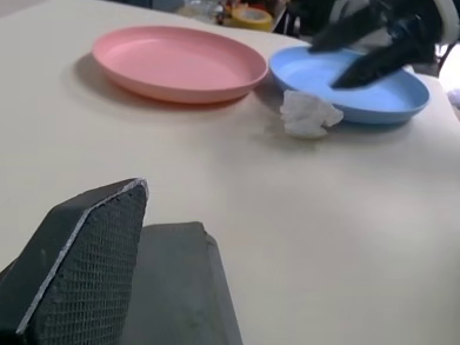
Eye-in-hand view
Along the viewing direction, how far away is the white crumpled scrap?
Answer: 45 centimetres
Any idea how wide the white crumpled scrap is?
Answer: 6 centimetres
